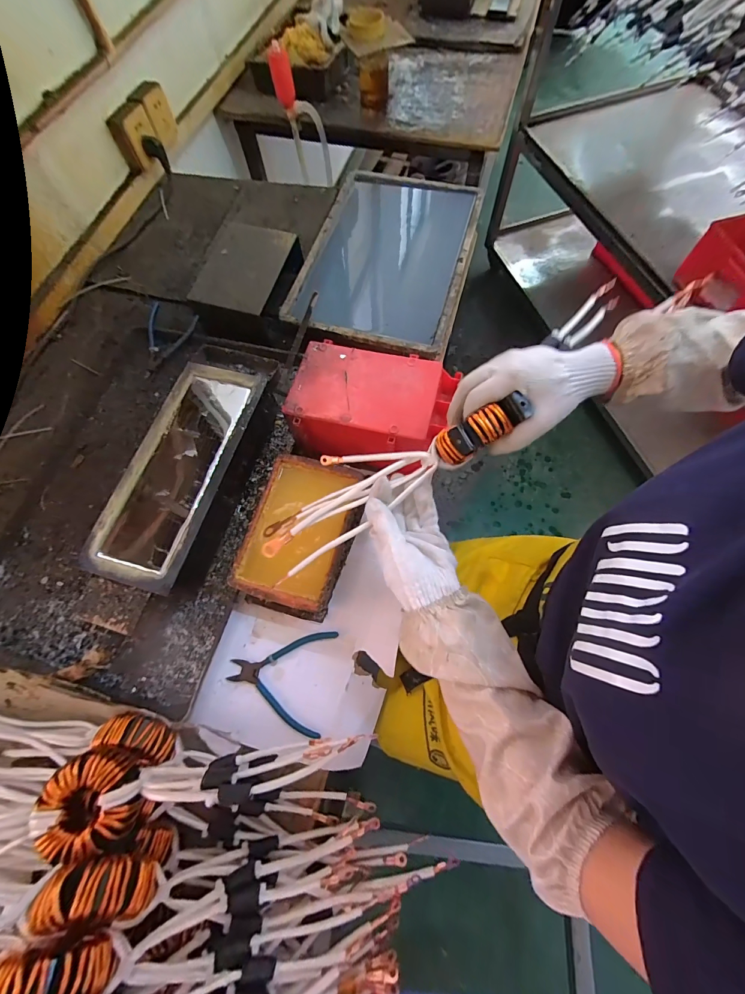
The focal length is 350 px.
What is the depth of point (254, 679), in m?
0.47
